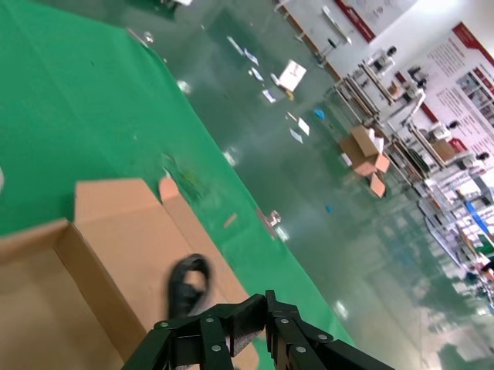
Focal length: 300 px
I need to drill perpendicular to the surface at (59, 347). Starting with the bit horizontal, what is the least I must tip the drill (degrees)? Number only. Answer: 89
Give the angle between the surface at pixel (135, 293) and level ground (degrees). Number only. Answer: 24
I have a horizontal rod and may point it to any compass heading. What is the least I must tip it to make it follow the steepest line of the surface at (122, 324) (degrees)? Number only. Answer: 80
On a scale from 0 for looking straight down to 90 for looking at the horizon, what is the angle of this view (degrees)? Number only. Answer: 60
